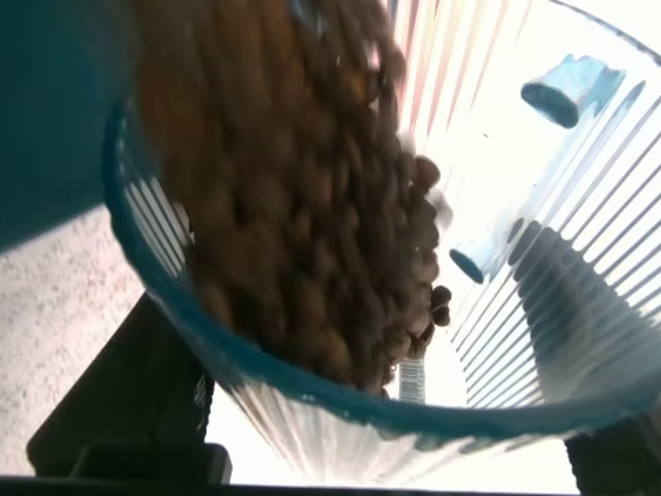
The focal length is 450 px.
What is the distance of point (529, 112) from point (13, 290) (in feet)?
0.780

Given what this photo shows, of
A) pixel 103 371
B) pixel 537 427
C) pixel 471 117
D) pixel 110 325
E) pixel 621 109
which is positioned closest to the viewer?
pixel 537 427

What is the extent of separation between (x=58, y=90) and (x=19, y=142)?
0.069 ft

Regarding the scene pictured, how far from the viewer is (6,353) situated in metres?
0.243

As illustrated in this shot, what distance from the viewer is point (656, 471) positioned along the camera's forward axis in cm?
7.0

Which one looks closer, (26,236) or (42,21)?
(26,236)

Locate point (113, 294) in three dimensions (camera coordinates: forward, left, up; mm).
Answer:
(298, 144, -31)

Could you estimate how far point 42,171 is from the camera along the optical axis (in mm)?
103

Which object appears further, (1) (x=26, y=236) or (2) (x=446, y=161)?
(2) (x=446, y=161)

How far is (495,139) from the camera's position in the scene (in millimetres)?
129

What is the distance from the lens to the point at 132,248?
0.216 feet

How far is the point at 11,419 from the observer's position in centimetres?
28.5

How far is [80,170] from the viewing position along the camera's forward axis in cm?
10.8

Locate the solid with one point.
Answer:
(300,207)

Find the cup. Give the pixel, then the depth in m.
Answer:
(617, 248), 0.104 m

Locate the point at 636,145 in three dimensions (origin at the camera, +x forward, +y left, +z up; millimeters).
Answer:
(103, -72, 24)

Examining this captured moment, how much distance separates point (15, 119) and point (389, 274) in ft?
0.323

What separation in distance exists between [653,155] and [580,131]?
19 millimetres

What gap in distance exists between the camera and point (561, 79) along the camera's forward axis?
113 mm
